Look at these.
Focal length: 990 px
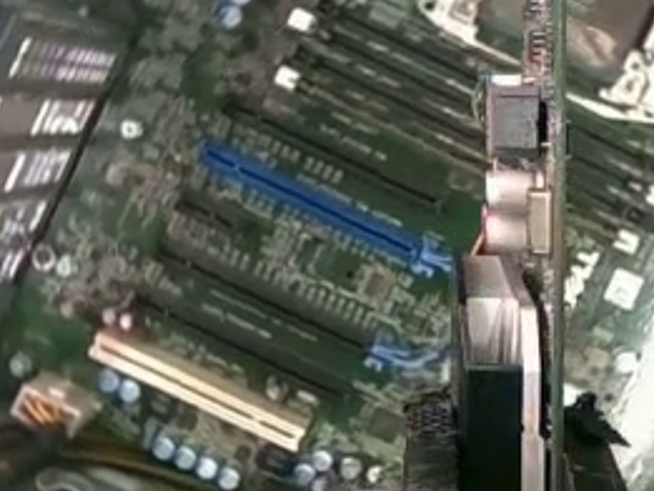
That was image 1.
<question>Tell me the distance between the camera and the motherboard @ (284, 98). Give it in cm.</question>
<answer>37.8 cm</answer>
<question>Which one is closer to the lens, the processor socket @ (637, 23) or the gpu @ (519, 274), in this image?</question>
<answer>The gpu</answer>
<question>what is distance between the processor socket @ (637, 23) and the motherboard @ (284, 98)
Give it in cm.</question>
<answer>13.8 cm</answer>
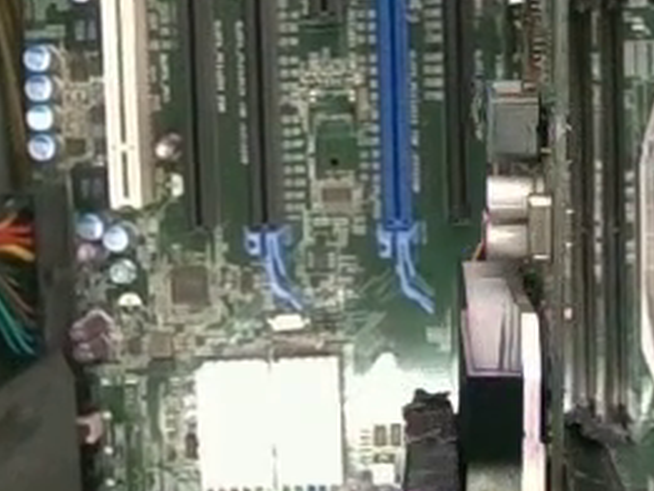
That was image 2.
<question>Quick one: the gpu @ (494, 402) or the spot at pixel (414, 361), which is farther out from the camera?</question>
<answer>The spot at pixel (414, 361)</answer>
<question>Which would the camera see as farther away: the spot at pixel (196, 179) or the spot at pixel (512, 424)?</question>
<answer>The spot at pixel (196, 179)</answer>
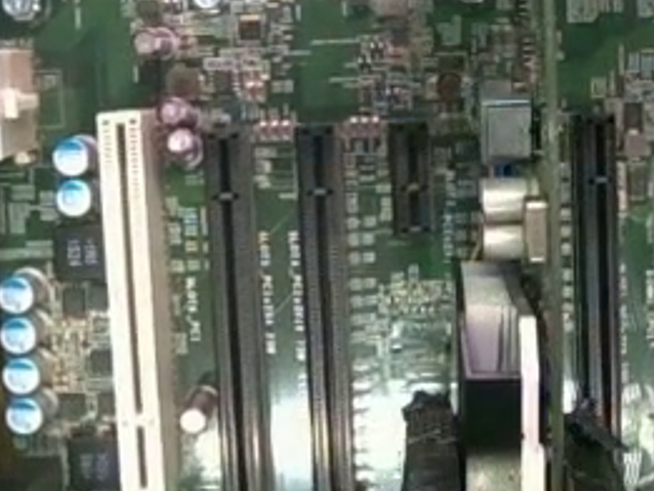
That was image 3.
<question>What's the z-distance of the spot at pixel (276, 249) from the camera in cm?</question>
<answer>22.8 cm</answer>
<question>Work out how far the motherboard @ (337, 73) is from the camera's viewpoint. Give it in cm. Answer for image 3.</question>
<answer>22.1 cm</answer>
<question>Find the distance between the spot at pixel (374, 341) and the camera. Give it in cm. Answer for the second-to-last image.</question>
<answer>32.1 cm</answer>
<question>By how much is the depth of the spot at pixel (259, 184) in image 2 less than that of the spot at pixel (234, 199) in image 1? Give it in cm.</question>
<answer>7.6 cm</answer>
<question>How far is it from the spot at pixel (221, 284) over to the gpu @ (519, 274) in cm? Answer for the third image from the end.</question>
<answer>24.6 cm</answer>
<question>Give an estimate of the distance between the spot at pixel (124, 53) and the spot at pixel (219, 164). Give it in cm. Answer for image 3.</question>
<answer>3.3 cm</answer>
